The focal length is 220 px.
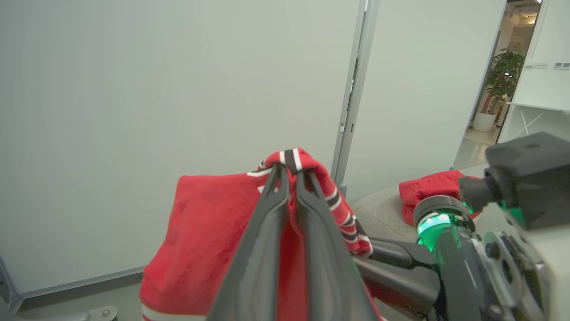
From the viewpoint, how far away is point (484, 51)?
1128mm

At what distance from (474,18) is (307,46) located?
97.1 centimetres

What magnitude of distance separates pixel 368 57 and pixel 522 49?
15.343 feet

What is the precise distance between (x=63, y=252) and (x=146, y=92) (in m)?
0.46

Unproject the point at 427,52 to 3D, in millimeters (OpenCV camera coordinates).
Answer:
(604, -425, 905)

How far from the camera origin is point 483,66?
116.4cm

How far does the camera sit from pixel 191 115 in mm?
553

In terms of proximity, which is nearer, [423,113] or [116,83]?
[116,83]

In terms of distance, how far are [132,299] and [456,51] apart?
1.59m

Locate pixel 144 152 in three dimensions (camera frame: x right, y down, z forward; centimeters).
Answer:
(-35.0, 0.1, 52.8)

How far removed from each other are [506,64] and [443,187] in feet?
15.73

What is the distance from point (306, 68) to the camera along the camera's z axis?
664 millimetres

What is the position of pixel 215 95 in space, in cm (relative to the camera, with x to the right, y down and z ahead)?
(-18.2, -14.7, 56.2)

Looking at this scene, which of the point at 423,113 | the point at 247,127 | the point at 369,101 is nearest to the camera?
the point at 247,127

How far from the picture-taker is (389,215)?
542 millimetres

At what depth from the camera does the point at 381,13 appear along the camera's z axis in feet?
2.36

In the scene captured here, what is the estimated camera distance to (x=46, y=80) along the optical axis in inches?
15.49

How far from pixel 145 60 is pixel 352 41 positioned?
607mm

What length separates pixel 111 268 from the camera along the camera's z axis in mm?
577

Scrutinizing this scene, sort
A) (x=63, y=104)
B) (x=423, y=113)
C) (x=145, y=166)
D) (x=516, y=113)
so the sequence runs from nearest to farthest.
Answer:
(x=63, y=104)
(x=145, y=166)
(x=423, y=113)
(x=516, y=113)

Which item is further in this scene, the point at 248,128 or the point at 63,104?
the point at 248,128

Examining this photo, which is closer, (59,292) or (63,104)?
(63,104)

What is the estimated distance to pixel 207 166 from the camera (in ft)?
2.03
